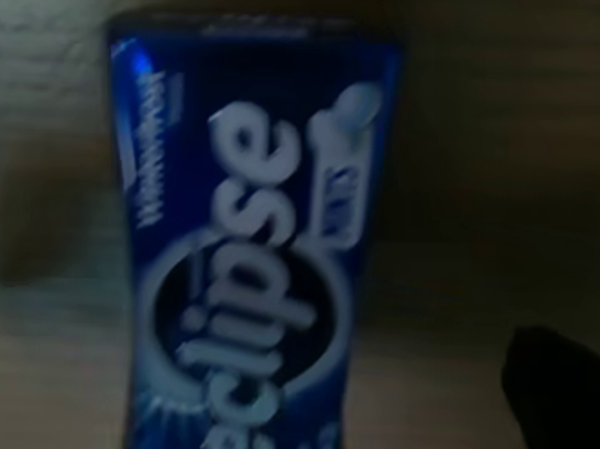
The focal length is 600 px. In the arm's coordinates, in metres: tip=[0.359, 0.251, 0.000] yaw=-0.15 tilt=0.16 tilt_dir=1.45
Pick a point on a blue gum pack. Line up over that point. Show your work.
Blue gum pack: pixel (248, 229)
Going straight down, the gripper lands at: (236, 326)
Error right in the picture ≈ 0.001 m
Error up in the picture ≈ 0.025 m
Picture right, in the arm's axes = (cos(yaw), sin(yaw)) = (cos(-0.15), sin(-0.15)) = (0.989, -0.149)
Picture up, in the arm's axes = (-sin(yaw), cos(yaw)) = (0.149, 0.989)
Move = error right · picture right + error up · picture up = 0.001 · (0.989, -0.149) + 0.025 · (0.149, 0.989) = (0.005, 0.025) m
Target = tip + move = (0.359, 0.251) + (0.005, 0.025) = (0.364, 0.276) m
Distance to move = √(0.005² + 0.025²) = 0.025 m
Lined up already (within 0.02 m)? 0.025 ≥ 0.02, so no
